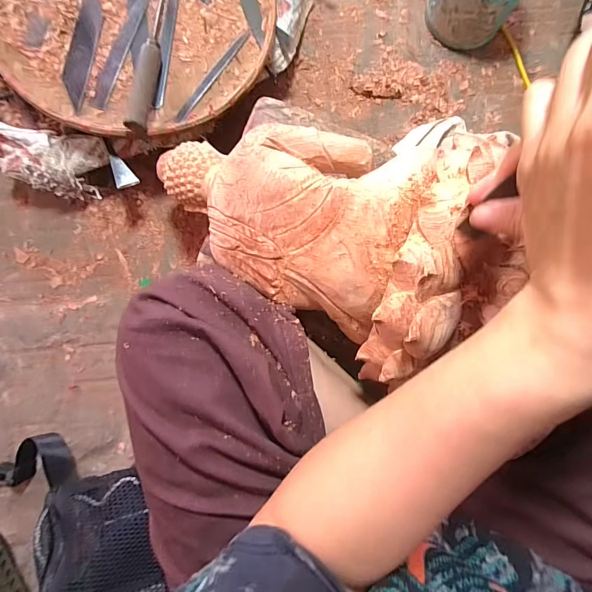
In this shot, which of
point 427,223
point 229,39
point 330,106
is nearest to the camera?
point 427,223

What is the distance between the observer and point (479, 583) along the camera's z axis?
243 mm

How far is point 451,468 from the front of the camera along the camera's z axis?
16.6 cm

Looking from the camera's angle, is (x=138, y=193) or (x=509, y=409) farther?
(x=138, y=193)

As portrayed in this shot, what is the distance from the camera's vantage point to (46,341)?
47.5cm

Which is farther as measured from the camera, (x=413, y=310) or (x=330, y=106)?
(x=330, y=106)

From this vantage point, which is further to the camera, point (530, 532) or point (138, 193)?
point (138, 193)

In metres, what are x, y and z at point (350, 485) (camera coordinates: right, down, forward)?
(0.029, 0.095, 0.196)

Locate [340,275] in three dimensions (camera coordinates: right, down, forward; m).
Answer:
(0.035, -0.018, 0.278)

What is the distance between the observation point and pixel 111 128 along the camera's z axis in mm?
364

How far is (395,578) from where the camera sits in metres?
0.221

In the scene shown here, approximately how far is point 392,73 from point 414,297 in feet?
1.232

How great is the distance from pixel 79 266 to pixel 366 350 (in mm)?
391

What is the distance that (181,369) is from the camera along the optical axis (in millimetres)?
283

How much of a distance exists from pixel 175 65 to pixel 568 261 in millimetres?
419

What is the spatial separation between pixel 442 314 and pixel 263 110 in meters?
0.274

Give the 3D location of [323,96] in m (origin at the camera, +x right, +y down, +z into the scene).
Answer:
(0.039, -0.271, 0.460)

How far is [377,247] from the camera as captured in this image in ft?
0.855

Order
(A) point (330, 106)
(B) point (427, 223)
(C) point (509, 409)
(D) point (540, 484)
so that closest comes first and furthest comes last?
(C) point (509, 409)
(B) point (427, 223)
(D) point (540, 484)
(A) point (330, 106)

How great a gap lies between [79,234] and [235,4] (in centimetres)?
33.6

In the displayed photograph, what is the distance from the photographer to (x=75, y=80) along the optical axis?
0.373 metres

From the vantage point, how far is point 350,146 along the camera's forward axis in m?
0.289

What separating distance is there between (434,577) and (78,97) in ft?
1.728
